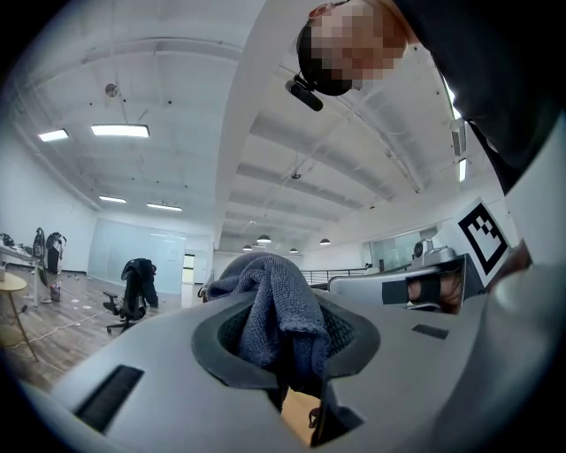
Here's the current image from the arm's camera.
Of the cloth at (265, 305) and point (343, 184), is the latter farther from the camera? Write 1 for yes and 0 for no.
1

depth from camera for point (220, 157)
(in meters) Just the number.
1.125

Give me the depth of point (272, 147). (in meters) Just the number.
2.746

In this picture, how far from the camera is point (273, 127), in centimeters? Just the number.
218.8

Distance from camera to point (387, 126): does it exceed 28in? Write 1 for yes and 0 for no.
1

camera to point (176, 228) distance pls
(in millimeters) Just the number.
4305

